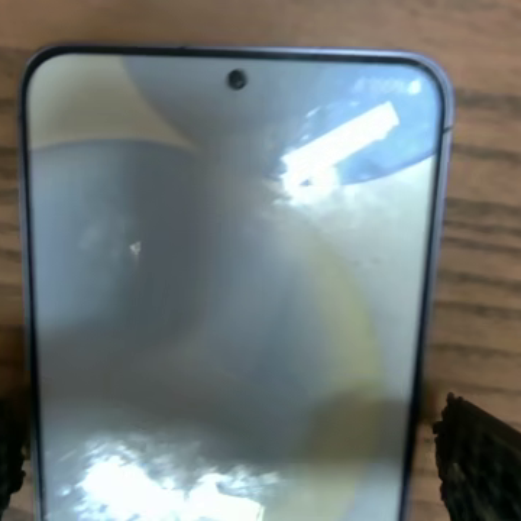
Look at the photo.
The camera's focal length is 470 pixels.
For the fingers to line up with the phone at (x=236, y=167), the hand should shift 0.5 centimetres to the right.
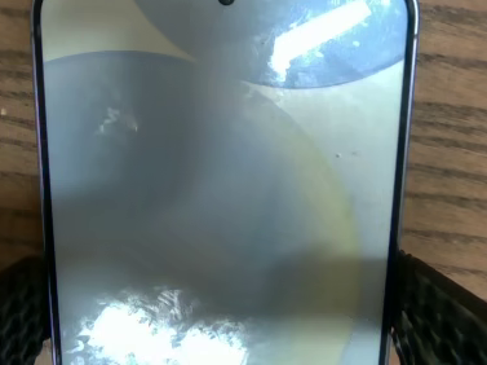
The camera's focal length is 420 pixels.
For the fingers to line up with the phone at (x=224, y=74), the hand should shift 0.4 centimetres to the right.
